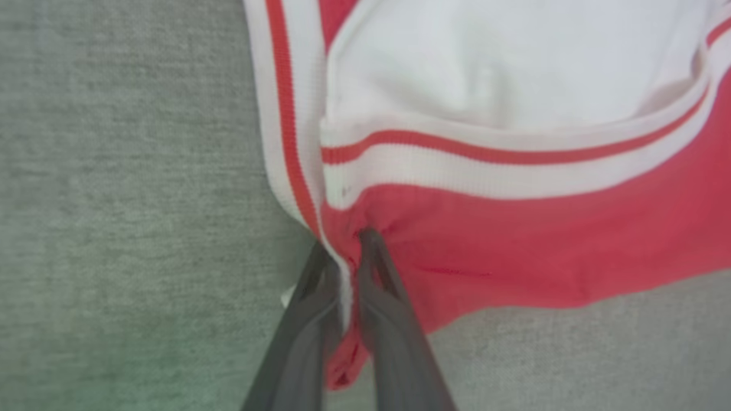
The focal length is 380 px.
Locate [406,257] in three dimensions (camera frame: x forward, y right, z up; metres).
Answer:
(0.101, 0.011, -0.014)

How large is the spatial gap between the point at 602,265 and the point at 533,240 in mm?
32

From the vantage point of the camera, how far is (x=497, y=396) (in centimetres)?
12.0

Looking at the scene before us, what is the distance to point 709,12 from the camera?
0.117 m

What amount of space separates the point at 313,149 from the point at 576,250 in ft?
0.294

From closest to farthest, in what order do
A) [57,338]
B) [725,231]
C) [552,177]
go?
[57,338]
[552,177]
[725,231]

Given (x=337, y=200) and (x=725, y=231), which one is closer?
(x=337, y=200)

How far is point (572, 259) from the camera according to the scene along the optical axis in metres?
0.118

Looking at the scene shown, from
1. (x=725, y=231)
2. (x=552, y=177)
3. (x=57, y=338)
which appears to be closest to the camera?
(x=57, y=338)

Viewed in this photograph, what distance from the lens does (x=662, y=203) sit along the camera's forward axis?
0.413 feet

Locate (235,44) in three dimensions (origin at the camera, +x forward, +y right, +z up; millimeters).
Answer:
(86, -30, 37)

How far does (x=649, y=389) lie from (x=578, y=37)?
5.41 inches

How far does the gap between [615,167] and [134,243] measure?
0.135 meters

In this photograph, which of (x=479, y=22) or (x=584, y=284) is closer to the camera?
(x=479, y=22)

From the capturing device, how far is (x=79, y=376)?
8.4 cm

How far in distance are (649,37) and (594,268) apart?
74 millimetres

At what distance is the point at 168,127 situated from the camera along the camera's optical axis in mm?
84

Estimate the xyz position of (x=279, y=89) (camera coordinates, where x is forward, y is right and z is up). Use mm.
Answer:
(85, -20, 26)

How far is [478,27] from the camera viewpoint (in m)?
0.094

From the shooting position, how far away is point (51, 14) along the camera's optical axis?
0.077 m

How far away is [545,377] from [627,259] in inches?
1.93

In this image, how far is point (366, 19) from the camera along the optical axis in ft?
0.280

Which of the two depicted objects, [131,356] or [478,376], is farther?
[478,376]
